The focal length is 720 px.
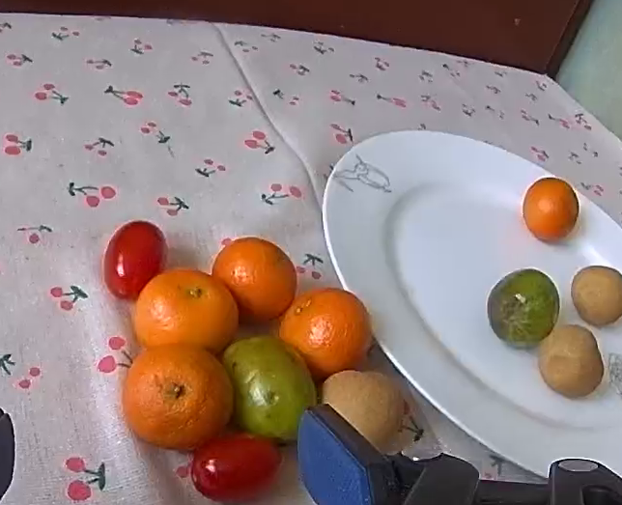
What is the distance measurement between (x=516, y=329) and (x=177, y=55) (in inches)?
8.65

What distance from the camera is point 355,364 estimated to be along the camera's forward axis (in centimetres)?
22.9

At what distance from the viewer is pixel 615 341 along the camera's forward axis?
0.32 metres

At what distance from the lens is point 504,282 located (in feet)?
0.91

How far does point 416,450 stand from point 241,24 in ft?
0.92

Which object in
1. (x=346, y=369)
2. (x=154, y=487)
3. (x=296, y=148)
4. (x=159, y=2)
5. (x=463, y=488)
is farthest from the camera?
(x=159, y=2)

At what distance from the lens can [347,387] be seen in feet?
0.71

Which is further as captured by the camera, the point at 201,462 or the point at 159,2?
the point at 159,2

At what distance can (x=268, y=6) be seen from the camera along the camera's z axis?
43.4cm

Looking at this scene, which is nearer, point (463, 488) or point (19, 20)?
point (463, 488)

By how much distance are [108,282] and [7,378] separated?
0.161ft

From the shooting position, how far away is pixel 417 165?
0.34 meters

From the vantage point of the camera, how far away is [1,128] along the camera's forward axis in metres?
0.28

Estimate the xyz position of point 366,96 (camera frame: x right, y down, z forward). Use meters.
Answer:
(0.033, -0.086, 0.397)

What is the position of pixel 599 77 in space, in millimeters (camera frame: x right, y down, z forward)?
(232, -133, 527)

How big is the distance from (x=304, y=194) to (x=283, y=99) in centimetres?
8.2

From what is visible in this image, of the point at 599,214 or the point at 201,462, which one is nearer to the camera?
the point at 201,462

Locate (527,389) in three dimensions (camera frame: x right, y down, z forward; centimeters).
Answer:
(8.5, 5.2, 26.8)

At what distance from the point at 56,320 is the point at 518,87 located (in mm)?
390

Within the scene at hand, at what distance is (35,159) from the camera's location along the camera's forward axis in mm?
271

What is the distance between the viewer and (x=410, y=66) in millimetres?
455

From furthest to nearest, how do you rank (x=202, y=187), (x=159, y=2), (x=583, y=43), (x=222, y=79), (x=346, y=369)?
(x=583, y=43), (x=159, y=2), (x=222, y=79), (x=202, y=187), (x=346, y=369)

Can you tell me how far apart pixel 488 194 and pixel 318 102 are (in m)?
0.10
